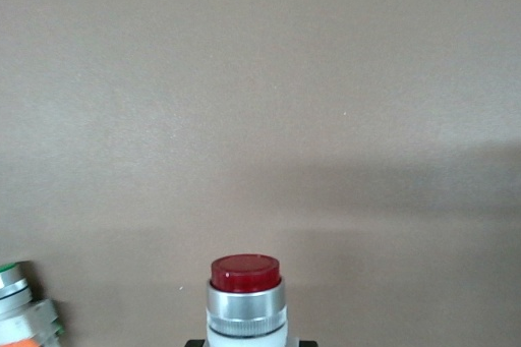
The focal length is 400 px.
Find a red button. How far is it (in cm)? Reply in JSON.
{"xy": [247, 273], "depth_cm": 12.7}
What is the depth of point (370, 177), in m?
0.243
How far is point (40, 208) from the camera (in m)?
0.238
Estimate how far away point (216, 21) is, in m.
0.223
